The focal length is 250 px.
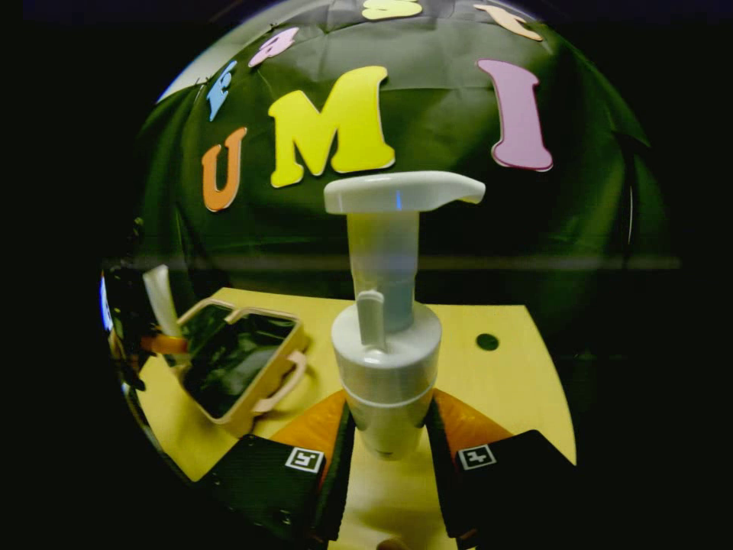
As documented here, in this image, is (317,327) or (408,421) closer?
(408,421)

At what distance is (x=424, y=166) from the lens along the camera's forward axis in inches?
21.01

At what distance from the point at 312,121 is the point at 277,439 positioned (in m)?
0.753

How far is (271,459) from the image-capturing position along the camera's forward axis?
0.200 ft

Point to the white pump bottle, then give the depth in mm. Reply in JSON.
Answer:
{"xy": [387, 344], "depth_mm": 83}

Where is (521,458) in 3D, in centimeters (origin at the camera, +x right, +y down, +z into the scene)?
(5.3, 7.1, 5.0)

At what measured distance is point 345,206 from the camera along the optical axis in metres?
0.070

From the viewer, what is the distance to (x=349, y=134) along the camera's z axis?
54.5cm

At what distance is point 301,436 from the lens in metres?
0.084

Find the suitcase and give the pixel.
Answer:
[236,362]

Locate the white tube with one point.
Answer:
(162, 302)

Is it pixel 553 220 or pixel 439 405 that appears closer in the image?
pixel 439 405

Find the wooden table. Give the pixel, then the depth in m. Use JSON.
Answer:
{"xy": [504, 389], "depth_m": 0.360}

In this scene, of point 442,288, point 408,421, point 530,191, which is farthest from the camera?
point 442,288

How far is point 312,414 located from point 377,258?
9.5cm

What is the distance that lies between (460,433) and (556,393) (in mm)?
424

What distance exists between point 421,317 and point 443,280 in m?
0.642

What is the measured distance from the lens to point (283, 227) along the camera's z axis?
2.504 feet

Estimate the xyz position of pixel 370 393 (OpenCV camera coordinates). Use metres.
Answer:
(0.001, 0.050, 0.084)

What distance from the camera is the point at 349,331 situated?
92 mm

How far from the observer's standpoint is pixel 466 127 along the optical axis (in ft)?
1.479
